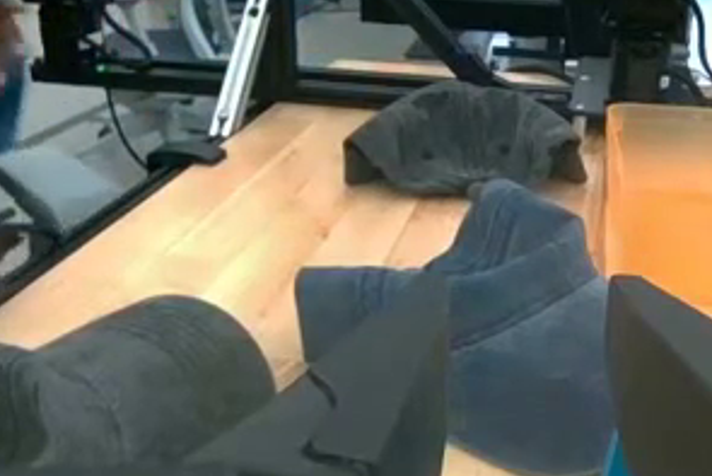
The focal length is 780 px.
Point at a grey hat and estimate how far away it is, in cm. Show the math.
Pixel: (464, 134)
Edge pixels: (348, 138), (578, 138)
Span in pixels = 578 − 348 = 230 px
Actual span ≈ 17.5 cm
Distance from the camera = focal length × actual span ÷ span in pixels = 780 × 17.5 ÷ 230 = 59.3 cm
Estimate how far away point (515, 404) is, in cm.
34.2
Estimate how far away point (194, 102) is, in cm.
82.8
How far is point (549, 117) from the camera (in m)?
0.622
